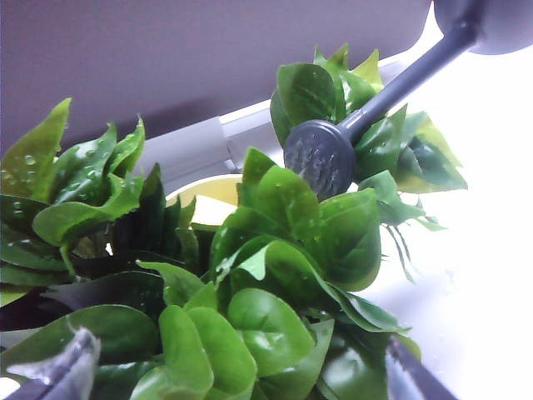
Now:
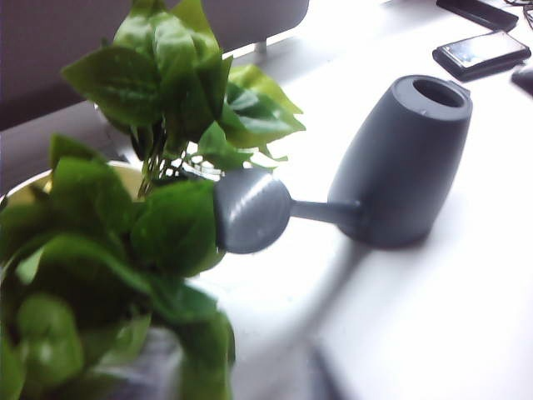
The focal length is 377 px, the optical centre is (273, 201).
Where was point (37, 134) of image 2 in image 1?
[168, 146]
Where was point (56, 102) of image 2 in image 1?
[186, 118]
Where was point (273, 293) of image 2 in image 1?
hidden
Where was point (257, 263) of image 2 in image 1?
hidden
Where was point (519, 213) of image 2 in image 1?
out of view
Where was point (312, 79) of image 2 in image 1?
[423, 100]
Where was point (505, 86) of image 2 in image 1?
out of view
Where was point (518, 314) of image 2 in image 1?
out of view
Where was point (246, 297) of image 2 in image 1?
hidden
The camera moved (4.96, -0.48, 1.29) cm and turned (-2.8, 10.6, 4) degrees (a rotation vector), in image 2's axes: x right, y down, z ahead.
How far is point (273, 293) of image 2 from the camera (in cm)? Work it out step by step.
In image 1: hidden, so can't triangulate
Depth: about 41.0 cm
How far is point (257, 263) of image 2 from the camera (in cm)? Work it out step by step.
In image 1: hidden, so can't triangulate
Depth: about 43.1 cm
